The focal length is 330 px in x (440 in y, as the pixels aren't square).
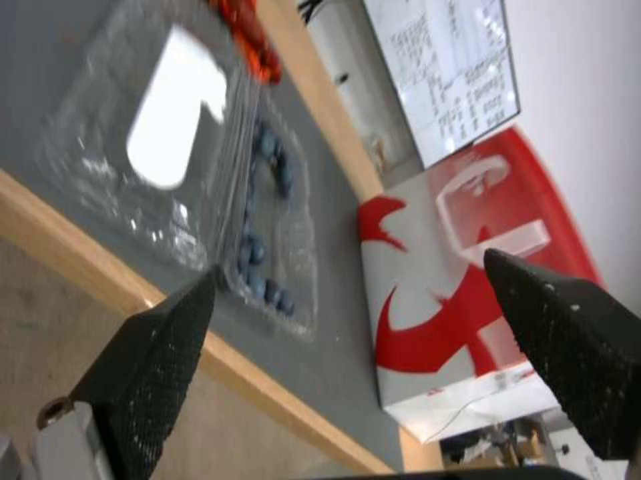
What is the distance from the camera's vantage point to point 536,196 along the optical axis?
1.374 ft

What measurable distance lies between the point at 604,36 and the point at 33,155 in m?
3.47

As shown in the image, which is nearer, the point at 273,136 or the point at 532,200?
the point at 273,136

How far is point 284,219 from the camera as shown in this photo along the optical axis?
1.148 feet

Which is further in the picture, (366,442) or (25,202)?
(366,442)

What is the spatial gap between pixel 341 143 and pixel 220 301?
1.687ft

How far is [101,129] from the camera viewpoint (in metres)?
0.19

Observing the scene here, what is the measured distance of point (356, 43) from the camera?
2821 millimetres

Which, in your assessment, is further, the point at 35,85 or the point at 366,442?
the point at 366,442

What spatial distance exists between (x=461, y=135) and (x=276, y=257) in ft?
9.94

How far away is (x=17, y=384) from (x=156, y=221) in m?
0.80

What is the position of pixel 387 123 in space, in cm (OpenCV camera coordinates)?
(66.8, -88.6, 320.5)

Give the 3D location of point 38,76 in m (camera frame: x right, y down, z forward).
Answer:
(-0.148, -0.066, 0.169)

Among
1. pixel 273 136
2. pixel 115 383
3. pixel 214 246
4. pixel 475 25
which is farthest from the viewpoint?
pixel 475 25

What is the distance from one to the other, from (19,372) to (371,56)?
2821 millimetres

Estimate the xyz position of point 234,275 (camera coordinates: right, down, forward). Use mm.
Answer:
(-63, 18, 240)

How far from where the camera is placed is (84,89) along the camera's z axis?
0.624 feet

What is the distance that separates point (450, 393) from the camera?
0.43 m

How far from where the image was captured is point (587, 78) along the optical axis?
2629mm

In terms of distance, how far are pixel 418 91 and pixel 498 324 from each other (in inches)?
103.10

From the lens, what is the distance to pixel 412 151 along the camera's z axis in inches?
132.05

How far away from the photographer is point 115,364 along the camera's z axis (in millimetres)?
74

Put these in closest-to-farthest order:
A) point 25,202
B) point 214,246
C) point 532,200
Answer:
1. point 25,202
2. point 214,246
3. point 532,200
